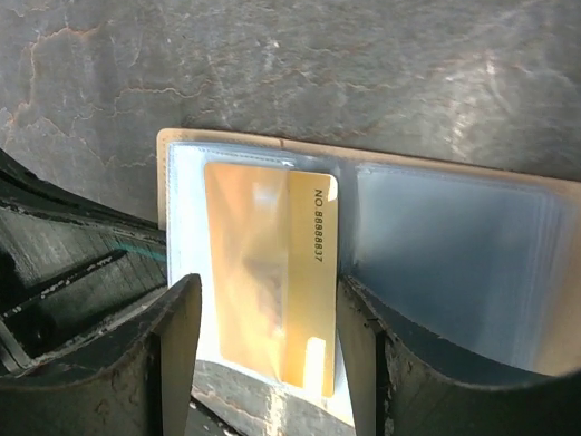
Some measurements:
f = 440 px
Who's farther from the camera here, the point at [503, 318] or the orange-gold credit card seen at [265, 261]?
That's the orange-gold credit card seen at [265, 261].
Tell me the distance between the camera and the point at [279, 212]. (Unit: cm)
It's about 15.1 cm away.
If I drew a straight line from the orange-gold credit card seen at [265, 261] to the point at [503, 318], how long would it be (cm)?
It's about 7.8 cm.
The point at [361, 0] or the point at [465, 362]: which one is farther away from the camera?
That's the point at [361, 0].
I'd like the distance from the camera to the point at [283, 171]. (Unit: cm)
Roughly 14.7 cm from the viewpoint.
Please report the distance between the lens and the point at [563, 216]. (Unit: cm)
Maybe 11.0 cm.
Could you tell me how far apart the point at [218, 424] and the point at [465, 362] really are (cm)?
Roughly 18.4 cm in a straight line.
